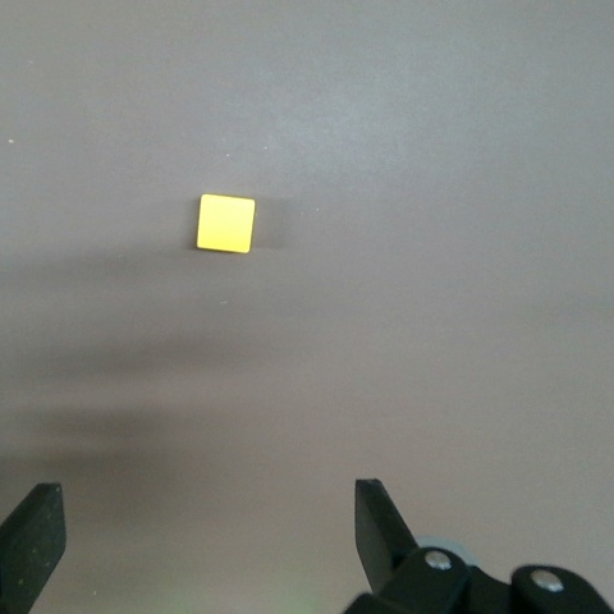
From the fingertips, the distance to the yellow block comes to 345 mm.
